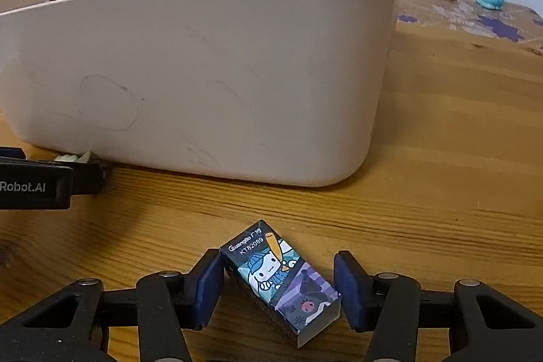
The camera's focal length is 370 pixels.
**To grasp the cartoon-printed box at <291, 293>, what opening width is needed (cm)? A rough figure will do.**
The cartoon-printed box at <291, 293> has a width of 2 cm.

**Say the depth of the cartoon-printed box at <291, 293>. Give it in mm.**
From the lens, the cartoon-printed box at <291, 293> is about 123 mm away.

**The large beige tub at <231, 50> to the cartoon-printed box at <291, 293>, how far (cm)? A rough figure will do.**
The Euclidean distance from the large beige tub at <231, 50> to the cartoon-printed box at <291, 293> measures 9 cm.

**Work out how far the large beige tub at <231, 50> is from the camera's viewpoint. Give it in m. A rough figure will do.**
Seen from the camera, the large beige tub at <231, 50> lies at a depth of 0.14 m.

